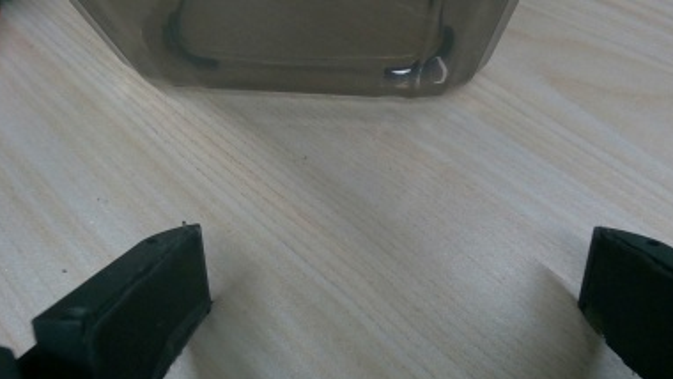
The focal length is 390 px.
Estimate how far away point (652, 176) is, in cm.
11.5
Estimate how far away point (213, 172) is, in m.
0.116
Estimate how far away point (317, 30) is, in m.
0.143
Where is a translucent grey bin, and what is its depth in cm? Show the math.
Location: (371, 48)
Edges: (116, 48), (493, 48)
Apparent size = 493 - 116 = 377 px
Actual size: about 13.7 cm
Distance = focal length * actual size / apparent size = 390 * 13.7 / 377 = 14.2 cm
